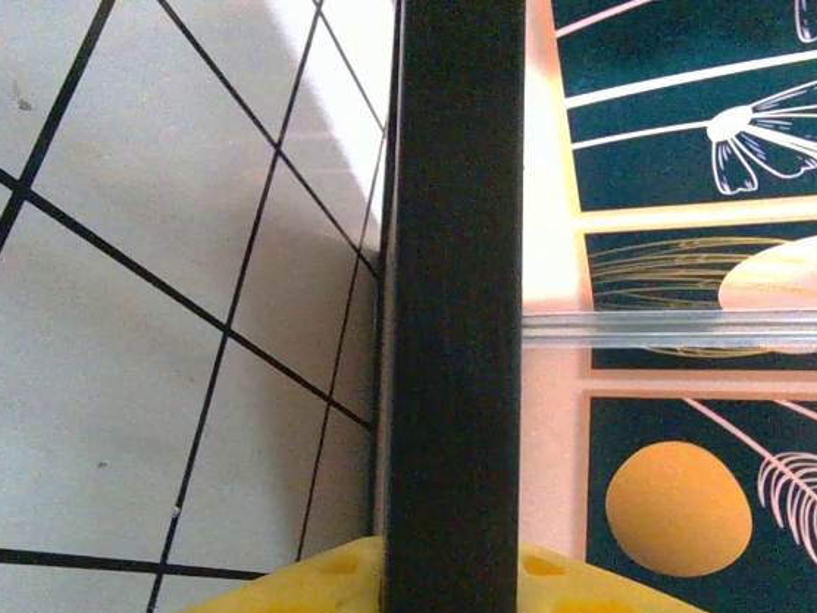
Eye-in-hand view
[request] What left/right and up/down correction puts the black bar at [451, 324] dead ahead of the jaws in metres? Count right and up as positive.
[reply] [+0.001, +0.047]
